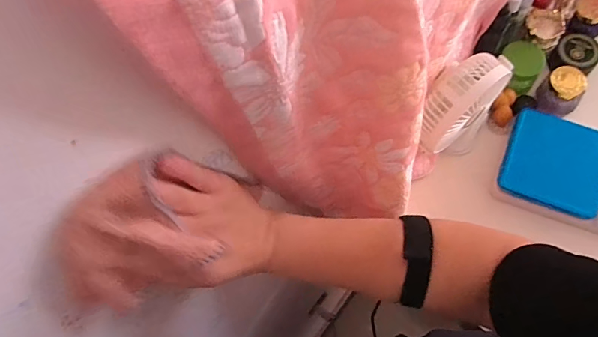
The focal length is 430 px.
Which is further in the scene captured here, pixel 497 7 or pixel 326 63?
pixel 497 7

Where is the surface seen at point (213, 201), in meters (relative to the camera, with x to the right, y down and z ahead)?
(-0.061, 0.026, 0.336)

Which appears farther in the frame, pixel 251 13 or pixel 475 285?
pixel 475 285

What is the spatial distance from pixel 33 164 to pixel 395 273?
0.845ft

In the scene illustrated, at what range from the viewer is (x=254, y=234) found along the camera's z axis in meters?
0.368

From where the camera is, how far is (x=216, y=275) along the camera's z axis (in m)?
0.351

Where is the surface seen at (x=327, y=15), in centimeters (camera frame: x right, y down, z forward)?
(2.1, -9.8, 28.2)

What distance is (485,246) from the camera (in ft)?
1.096

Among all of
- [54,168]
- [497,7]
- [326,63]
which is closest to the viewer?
[54,168]

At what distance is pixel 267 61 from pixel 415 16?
10.4 cm

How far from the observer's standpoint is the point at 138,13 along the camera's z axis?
0.603 feet

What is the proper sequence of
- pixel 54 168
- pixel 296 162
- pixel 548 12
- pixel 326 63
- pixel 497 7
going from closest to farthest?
1. pixel 54 168
2. pixel 326 63
3. pixel 296 162
4. pixel 497 7
5. pixel 548 12

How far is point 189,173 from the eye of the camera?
1.041 feet

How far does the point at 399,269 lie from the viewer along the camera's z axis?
350 millimetres

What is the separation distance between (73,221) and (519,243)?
0.314m

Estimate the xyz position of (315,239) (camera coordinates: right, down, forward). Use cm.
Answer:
(1.6, 6.2, 36.8)

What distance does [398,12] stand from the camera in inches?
10.82

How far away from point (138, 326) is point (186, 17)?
300 millimetres

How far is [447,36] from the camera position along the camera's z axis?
489 mm

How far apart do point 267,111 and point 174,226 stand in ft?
0.323

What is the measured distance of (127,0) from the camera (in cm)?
17.7

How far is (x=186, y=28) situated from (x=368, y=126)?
0.202m

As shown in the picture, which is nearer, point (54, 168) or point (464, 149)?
point (54, 168)
